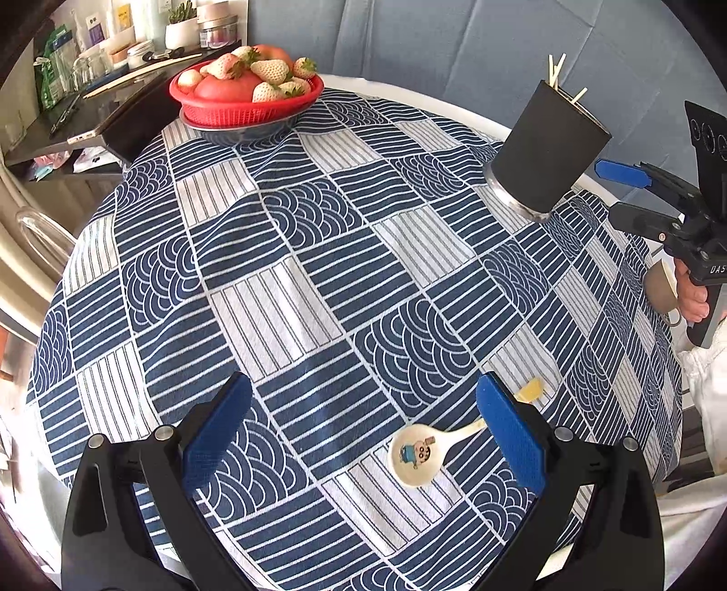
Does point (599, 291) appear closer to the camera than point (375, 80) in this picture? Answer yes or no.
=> Yes
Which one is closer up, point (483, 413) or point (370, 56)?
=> point (483, 413)
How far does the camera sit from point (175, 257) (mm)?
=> 192
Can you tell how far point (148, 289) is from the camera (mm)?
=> 175
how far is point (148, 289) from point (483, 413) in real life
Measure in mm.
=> 238
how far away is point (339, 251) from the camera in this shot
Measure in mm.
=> 224
